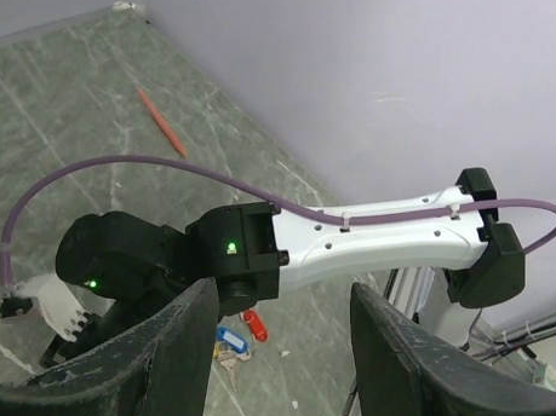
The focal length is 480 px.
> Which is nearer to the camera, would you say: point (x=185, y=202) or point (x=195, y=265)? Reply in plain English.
Between point (x=185, y=202) and point (x=195, y=265), the one that comes first in depth is point (x=195, y=265).
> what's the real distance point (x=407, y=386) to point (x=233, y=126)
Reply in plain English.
The real-world distance between point (x=407, y=386) and point (x=233, y=126) is approximately 829 millimeters.
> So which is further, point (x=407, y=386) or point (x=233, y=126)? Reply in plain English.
Of the pair point (x=407, y=386) and point (x=233, y=126), the one farther out is point (x=233, y=126).
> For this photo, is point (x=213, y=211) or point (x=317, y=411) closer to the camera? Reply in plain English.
When point (x=213, y=211) and point (x=317, y=411) are compared by distance to the camera, the closer is point (x=213, y=211).
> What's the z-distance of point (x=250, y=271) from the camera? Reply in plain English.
From the lens, point (x=250, y=271) is about 370 millimeters away.
